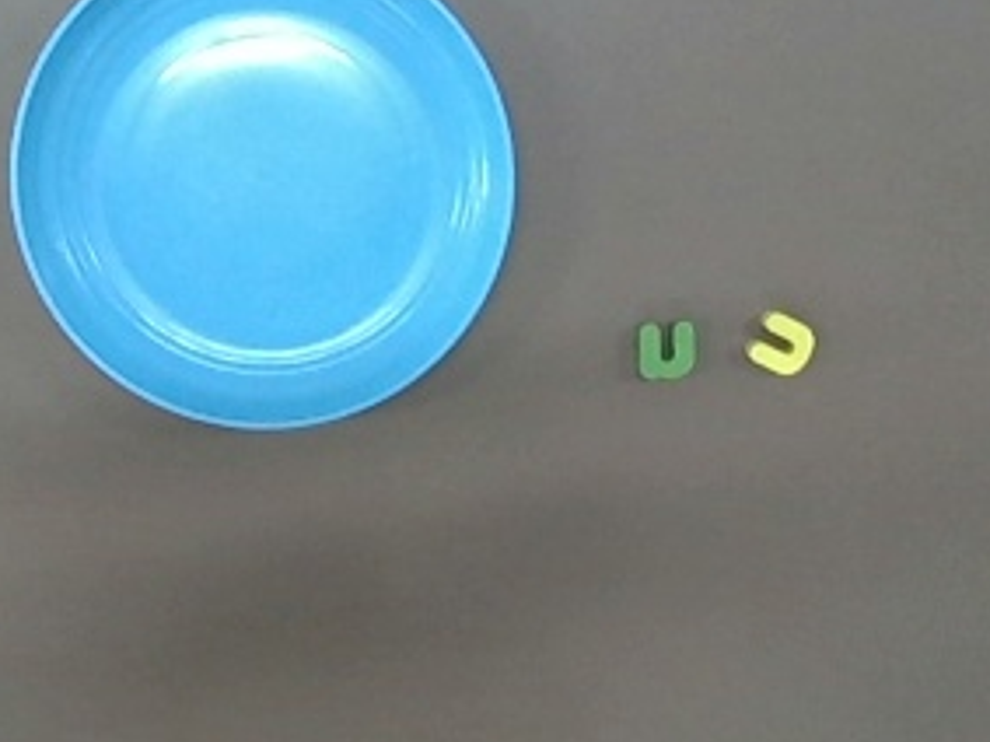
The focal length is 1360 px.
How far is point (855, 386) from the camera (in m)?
0.580
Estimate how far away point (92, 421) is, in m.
0.568
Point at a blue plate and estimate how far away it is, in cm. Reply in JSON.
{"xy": [260, 162], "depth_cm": 55.0}
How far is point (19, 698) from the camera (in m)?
0.586
